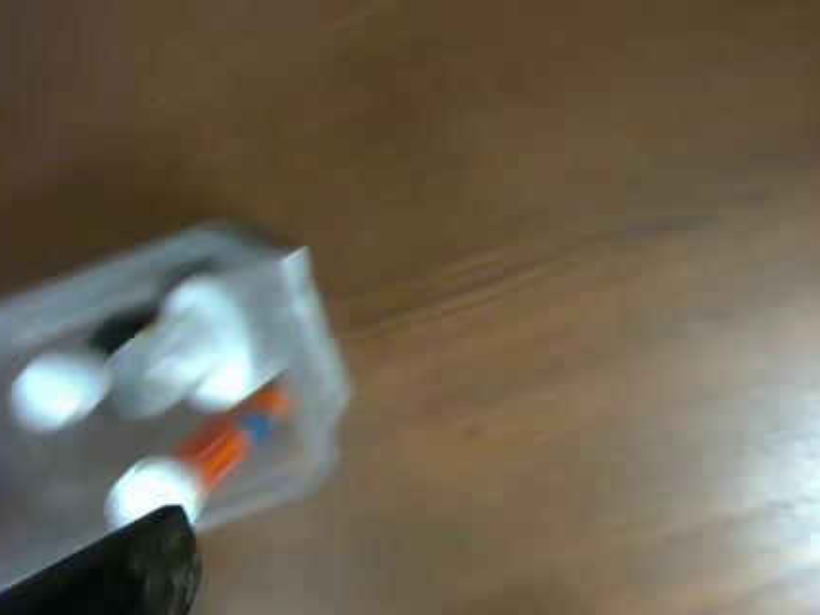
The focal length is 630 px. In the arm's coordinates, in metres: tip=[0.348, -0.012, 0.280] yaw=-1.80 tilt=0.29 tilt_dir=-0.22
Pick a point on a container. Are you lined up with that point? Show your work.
Container: at (302, 316)
Spot straight below the gripper: (502, 304)
Gap right in the picture ≈ -0.111 m
Gap up in the picture ≈ -0.001 m
Picture right, in the arm's axes = (cos(yaw), sin(yaw)) = (cos(-1.80), sin(-1.80)) = (-0.227, -0.974)
Picture up, in the arm's axes = (-sin(yaw), cos(yaw)) = (0.974, -0.227)
Move = gap right × picture right + gap up × picture up = -0.111 × (-0.227, -0.974) + (-0.001) × (0.974, -0.227) = (0.024, 0.108) m
New position = tip + move = (0.348, -0.012) + (0.024, 0.108) = (0.372, 0.096) m
Distance to move = √(0.024² + 0.108²) = 0.111 m
Lined up (within 0.02 m)? 0.111 ≥ 0.02, so no
